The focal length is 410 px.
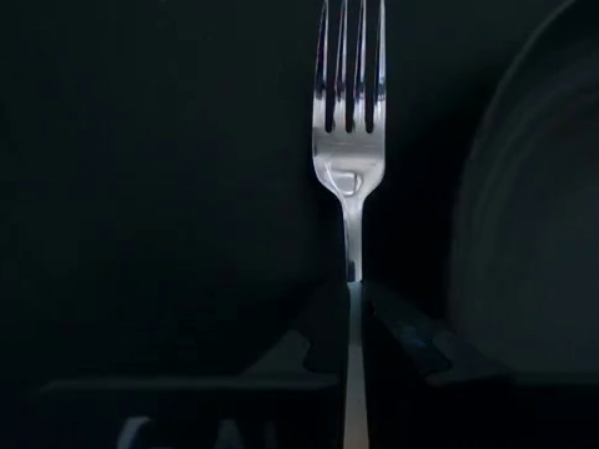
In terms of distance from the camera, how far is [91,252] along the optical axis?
0.109 metres

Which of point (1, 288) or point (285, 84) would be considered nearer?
point (1, 288)

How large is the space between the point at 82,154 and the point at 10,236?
0.027 meters

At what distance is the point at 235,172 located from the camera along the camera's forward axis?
0.396 ft

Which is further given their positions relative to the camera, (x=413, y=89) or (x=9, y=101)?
(x=413, y=89)

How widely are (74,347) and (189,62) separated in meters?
0.084

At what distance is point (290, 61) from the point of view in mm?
124

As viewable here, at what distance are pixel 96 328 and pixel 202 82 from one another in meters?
0.074

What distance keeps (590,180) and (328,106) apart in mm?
111

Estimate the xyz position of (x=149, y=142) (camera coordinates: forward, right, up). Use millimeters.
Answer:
(115, -42, 23)

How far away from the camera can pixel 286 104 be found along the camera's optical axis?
125mm

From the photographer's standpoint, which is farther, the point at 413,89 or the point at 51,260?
the point at 413,89

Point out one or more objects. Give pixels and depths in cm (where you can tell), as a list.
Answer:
- plate (593, 187)
- fork (347, 125): 12.2 cm
- tines (342, 67): 12.3 cm

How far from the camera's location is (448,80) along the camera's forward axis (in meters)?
0.137

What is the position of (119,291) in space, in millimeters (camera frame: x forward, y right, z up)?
(110, -48, -18)

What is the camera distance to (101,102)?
0.367ft

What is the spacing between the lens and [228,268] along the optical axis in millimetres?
118

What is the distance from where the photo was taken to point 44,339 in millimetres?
105
